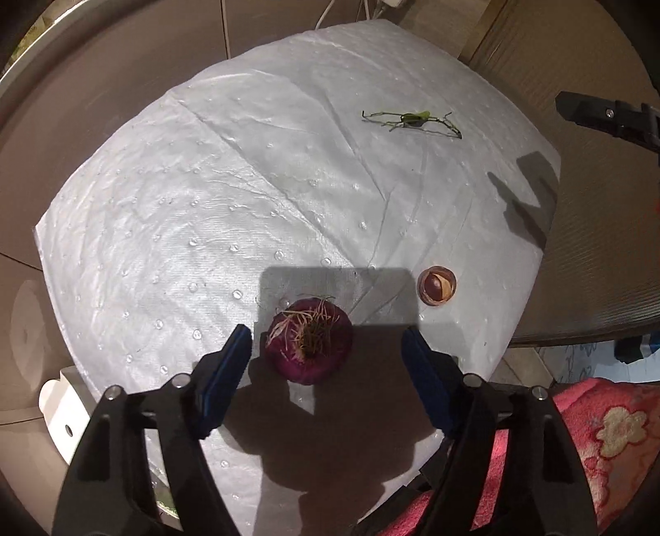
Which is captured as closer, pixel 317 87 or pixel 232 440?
pixel 232 440

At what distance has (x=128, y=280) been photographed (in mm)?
131

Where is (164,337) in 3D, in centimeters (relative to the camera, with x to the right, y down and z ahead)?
(-9.7, 4.2, 12.7)

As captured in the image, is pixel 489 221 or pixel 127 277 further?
pixel 489 221

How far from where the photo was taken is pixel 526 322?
630 mm

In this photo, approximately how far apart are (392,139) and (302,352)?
0.172 m

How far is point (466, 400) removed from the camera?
0.065 meters

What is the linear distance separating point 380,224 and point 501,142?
0.686ft

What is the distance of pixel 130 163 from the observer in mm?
151

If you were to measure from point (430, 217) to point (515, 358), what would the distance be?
3.841 feet

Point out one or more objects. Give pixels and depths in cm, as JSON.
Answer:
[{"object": "white dimpled sheet", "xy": [206, 186], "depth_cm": 15.3}, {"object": "small round brown scrap", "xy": [436, 285], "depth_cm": 14.5}, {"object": "thin twig", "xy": [411, 121], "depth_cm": 18.3}]

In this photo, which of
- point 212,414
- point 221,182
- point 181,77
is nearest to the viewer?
point 212,414

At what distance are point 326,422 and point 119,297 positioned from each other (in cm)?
15.5

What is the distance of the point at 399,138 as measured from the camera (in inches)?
7.23

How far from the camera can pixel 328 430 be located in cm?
12.6

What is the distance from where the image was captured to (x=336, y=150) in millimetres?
172

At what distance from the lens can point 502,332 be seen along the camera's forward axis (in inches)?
6.09

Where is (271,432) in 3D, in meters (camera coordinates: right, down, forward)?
(-0.031, 0.094, 0.122)
